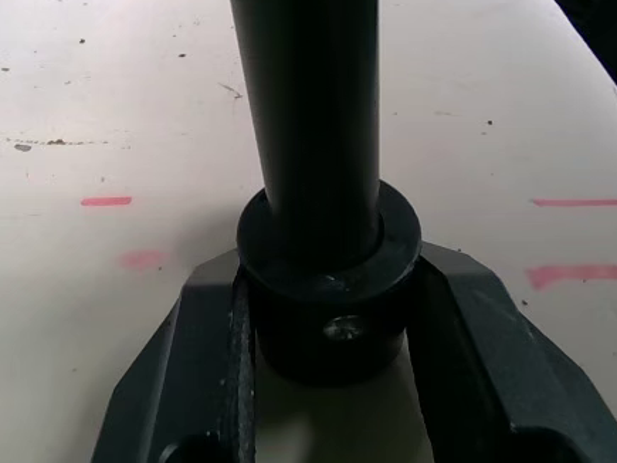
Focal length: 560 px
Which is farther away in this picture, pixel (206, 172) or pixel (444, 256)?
pixel (206, 172)
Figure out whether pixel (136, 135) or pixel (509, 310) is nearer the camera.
pixel (509, 310)
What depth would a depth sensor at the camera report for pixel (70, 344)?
~0.096 m
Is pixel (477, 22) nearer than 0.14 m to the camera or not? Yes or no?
no
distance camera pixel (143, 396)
~0.064 m
